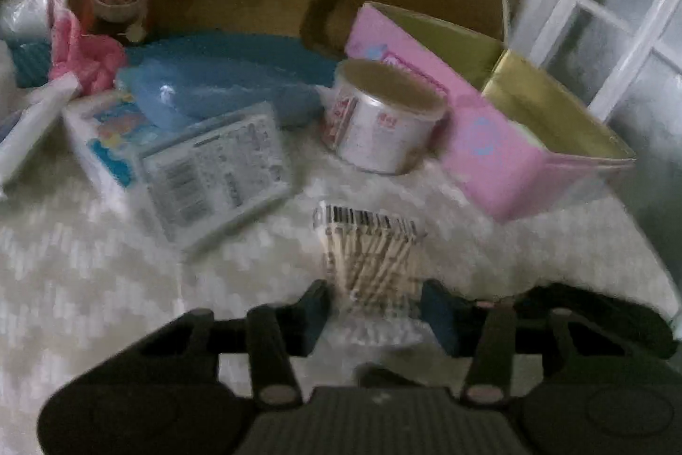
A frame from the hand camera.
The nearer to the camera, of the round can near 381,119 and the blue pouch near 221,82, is the blue pouch.
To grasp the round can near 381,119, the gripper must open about 7.6 centimeters.
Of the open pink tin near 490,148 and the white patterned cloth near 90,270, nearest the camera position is the white patterned cloth.
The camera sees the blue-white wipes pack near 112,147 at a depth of 13.1 centimeters.
